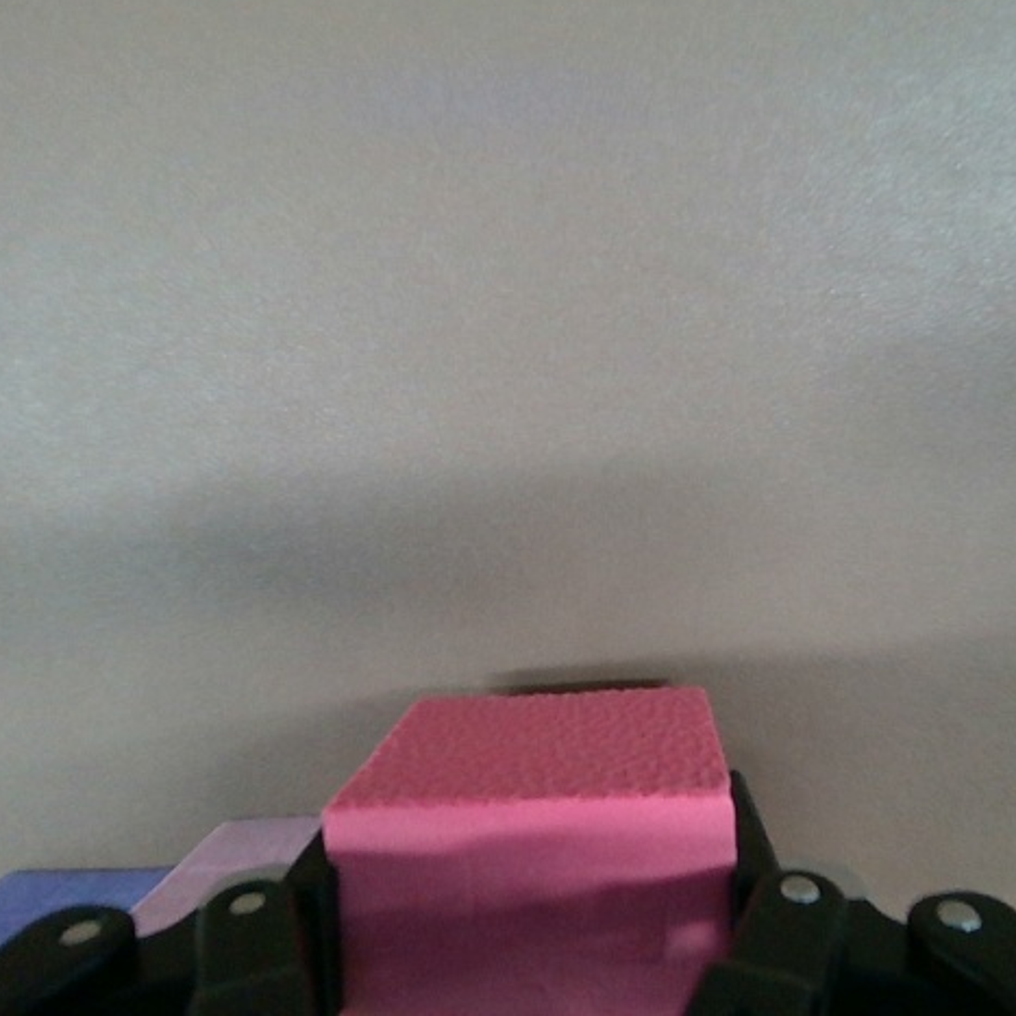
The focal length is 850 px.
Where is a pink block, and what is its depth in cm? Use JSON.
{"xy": [529, 847], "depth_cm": 12.1}
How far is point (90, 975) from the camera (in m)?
0.097
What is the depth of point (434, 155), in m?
0.179
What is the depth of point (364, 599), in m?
0.195
